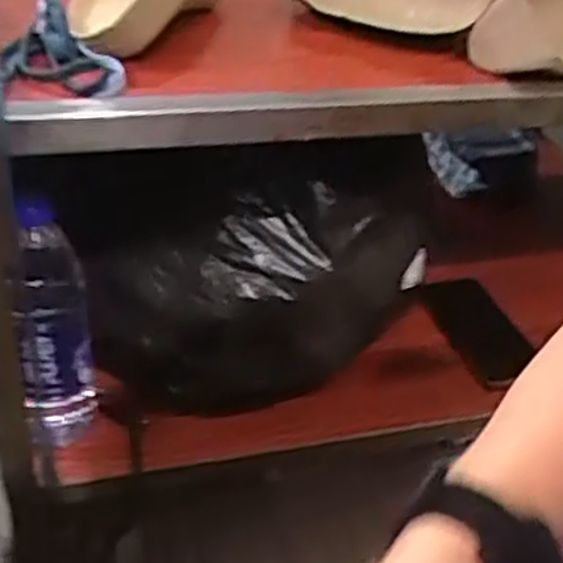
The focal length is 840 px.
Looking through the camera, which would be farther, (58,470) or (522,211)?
(522,211)

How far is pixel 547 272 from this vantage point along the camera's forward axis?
994 mm

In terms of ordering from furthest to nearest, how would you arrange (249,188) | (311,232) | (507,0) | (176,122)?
(249,188)
(311,232)
(507,0)
(176,122)

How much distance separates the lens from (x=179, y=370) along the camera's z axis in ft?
2.375

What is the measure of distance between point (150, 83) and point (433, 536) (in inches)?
16.02

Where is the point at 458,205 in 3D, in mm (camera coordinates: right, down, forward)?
(236, -101, 1104)

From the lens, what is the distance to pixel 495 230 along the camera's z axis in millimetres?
1135

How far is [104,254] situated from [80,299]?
89mm

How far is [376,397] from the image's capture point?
2.570 feet

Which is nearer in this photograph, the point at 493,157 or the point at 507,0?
the point at 507,0

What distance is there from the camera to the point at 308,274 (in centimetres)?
71.4

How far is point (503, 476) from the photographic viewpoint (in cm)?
29.7

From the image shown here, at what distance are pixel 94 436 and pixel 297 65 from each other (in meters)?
0.362

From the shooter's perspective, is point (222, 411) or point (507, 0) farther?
point (222, 411)

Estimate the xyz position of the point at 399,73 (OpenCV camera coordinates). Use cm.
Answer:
(9.2, -16.3, 64.8)

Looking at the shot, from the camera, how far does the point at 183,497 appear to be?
29.48 inches

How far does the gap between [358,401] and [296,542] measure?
28.1 centimetres

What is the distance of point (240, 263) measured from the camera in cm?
71.2

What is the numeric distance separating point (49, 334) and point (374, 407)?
0.300 metres

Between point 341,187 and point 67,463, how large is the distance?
12.89 inches

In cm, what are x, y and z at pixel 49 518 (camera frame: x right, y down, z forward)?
(-19.8, 20.3, 72.9)

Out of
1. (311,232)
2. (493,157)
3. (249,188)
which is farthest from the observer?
(493,157)

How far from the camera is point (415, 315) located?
891mm
